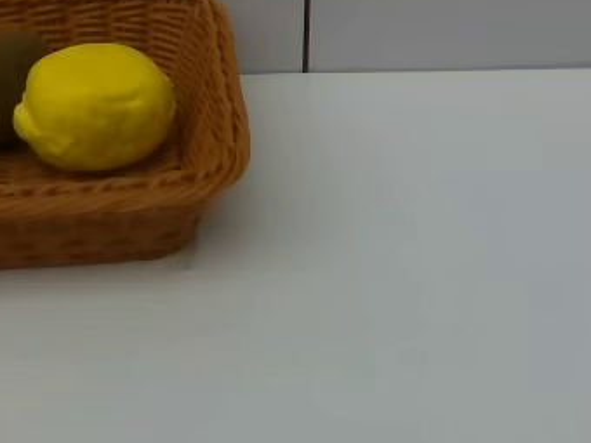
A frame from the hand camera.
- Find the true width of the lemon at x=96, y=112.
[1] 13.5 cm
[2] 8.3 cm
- [2]
